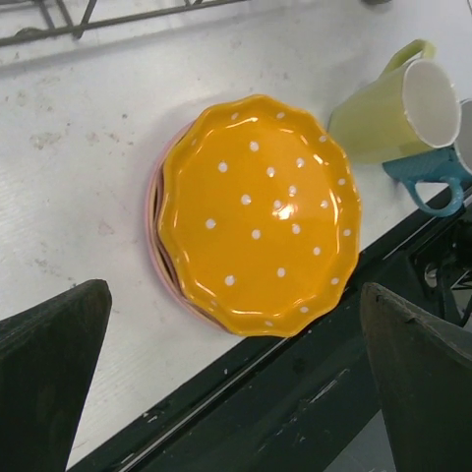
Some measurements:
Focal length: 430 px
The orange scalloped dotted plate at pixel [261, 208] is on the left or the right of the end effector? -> Right
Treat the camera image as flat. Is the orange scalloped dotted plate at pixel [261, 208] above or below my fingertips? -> Above
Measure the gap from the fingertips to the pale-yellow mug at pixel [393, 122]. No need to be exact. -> 11 in
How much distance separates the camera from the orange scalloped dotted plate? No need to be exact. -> 14 in
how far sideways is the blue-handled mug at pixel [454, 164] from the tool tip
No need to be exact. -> Right by 8 in
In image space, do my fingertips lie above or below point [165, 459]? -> Above
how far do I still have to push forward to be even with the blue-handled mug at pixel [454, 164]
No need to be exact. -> 10 in
